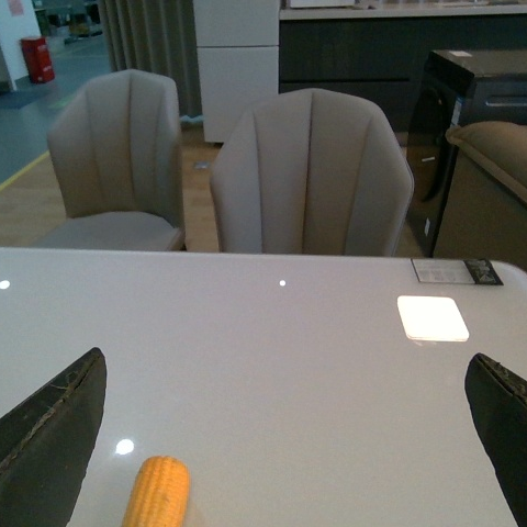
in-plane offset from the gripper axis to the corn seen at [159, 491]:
3.4 inches to the left, then 11.3 inches down
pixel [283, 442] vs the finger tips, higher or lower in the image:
lower
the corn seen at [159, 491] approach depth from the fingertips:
6.1 inches
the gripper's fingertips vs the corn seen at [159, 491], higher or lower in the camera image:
higher
